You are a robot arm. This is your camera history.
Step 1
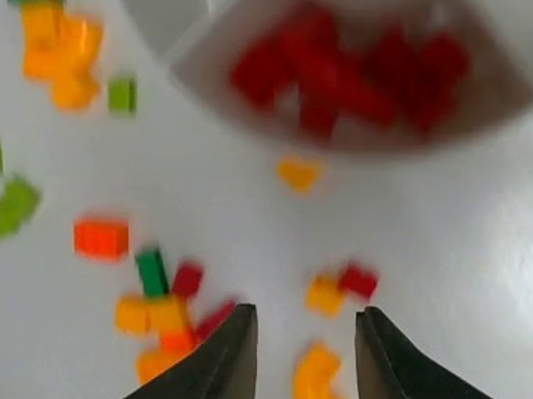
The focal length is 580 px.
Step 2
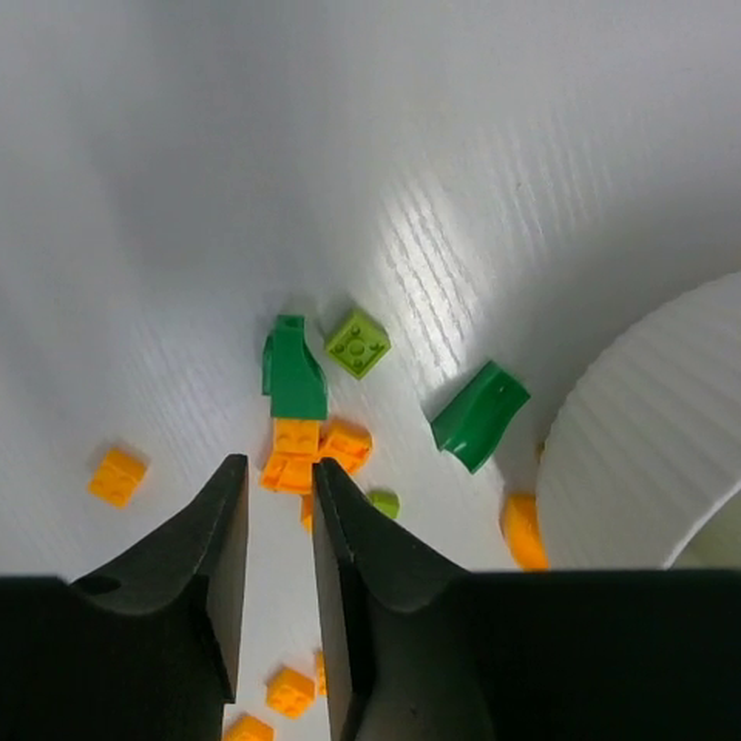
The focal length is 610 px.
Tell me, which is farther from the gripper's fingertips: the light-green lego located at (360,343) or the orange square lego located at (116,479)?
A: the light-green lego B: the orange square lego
B: the orange square lego
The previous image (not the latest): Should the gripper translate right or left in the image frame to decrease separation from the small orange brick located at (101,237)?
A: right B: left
B: left
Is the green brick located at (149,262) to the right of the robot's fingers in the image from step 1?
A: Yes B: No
B: No
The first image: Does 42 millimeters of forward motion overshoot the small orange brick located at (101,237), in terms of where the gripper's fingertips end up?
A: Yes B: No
B: No
